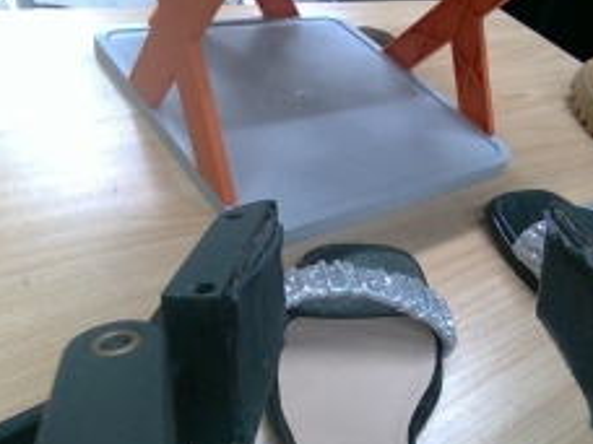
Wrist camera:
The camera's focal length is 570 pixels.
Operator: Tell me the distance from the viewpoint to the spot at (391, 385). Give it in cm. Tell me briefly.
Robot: 25.4 centimeters, roughly.
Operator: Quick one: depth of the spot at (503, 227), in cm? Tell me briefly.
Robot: 35.5 centimeters, roughly.
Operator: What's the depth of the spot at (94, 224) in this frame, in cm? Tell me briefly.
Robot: Roughly 32.5 centimeters.
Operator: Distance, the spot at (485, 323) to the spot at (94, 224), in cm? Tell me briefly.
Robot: I'd say 22.3 centimeters.
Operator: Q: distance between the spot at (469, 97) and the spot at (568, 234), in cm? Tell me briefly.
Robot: Roughly 38.5 centimeters in a straight line.
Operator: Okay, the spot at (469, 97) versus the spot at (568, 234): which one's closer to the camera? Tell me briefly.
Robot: The nearer one is the spot at (568, 234).
